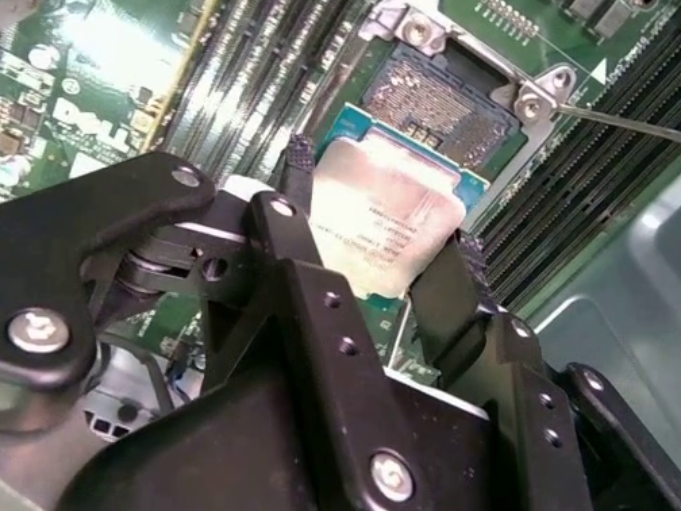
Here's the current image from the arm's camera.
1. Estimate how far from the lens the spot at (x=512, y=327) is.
Depth: 12.0 cm.
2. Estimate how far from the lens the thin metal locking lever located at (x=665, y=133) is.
Depth: 13.9 cm.
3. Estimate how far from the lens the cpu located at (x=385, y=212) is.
Depth: 14.4 cm.
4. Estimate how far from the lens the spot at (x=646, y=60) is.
Depth: 17.4 cm.
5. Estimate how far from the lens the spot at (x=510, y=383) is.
Depth: 9.6 cm.
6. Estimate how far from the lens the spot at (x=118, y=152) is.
Depth: 19.1 cm.
